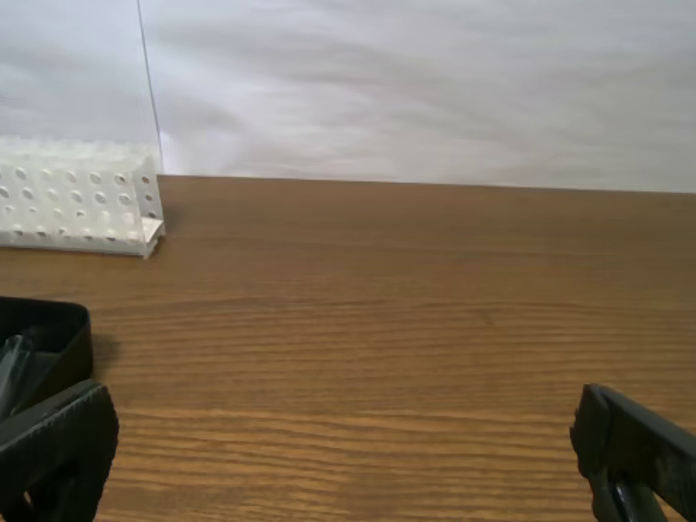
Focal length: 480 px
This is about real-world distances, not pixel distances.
The distance of the spot at (693, 60) from the spot at (353, 261) is about 19.0 inches.
The photo places the spot at (353, 261) at a depth of 18.4 inches.
The depth at the spot at (693, 60) is 22.4 inches.
The segment joining the spot at (450, 412) and the spot at (685, 22) has a length of 21.4 inches.
